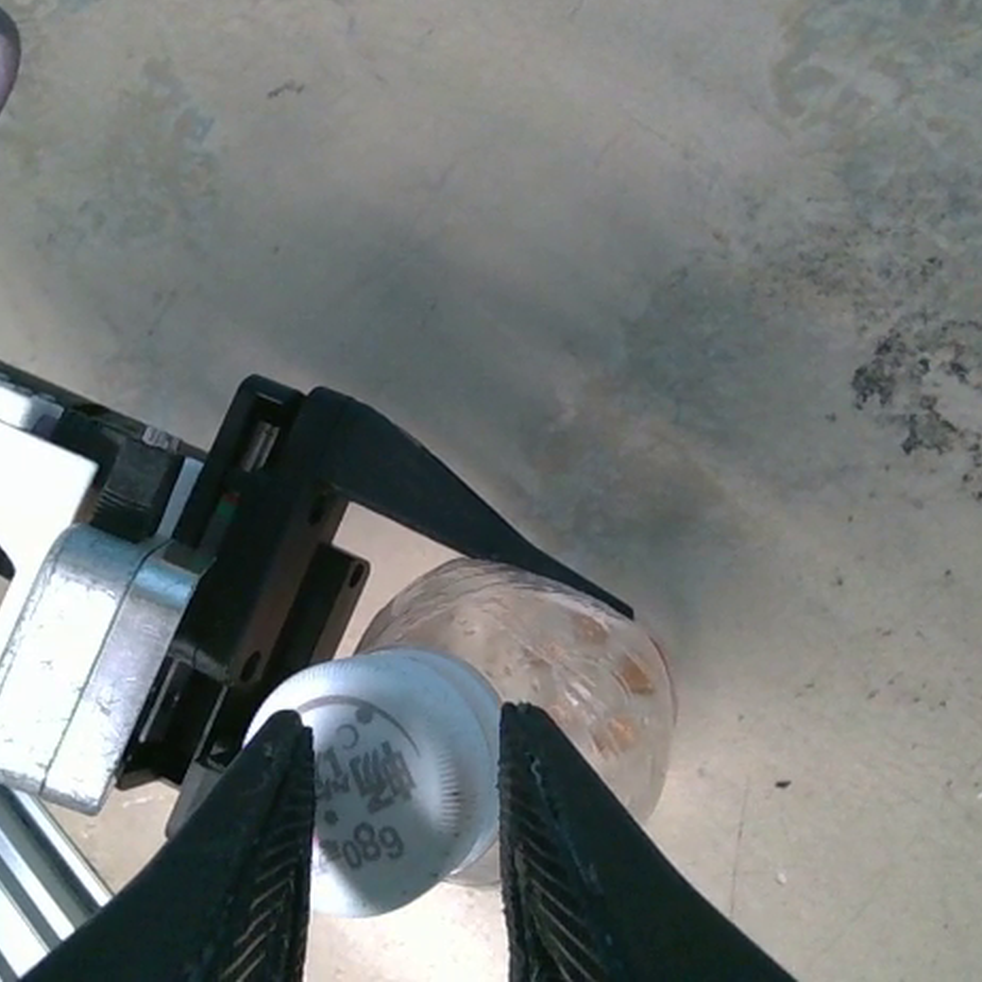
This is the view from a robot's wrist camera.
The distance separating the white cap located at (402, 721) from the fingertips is one centimetre.
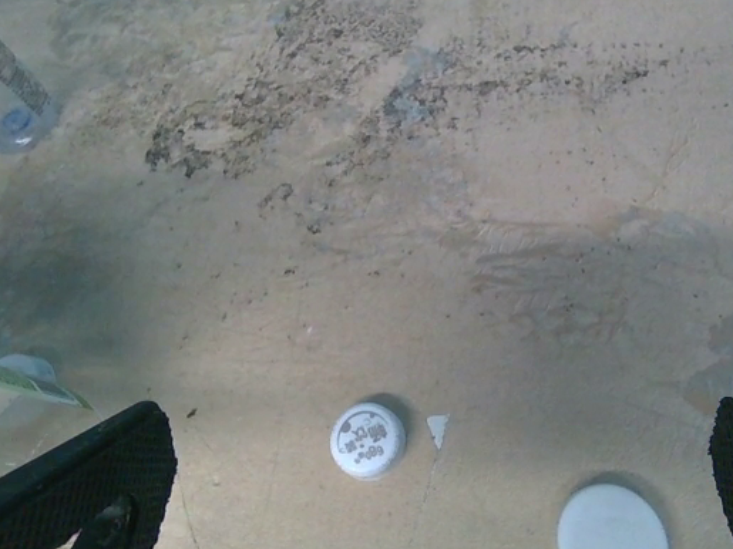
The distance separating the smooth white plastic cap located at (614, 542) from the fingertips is fifteen centimetres.
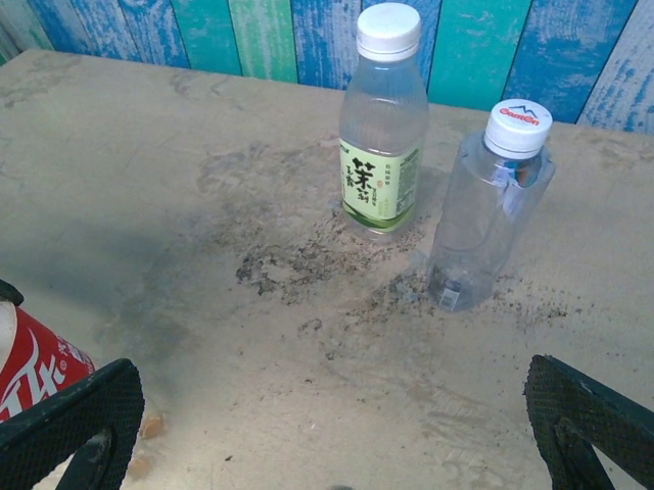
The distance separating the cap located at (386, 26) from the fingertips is twenty-three centimetres.
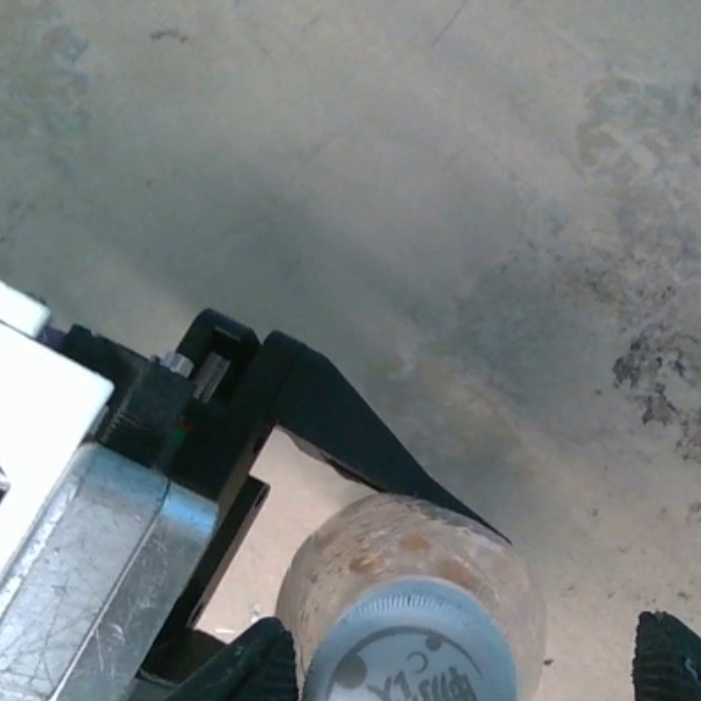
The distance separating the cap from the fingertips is one centimetre.
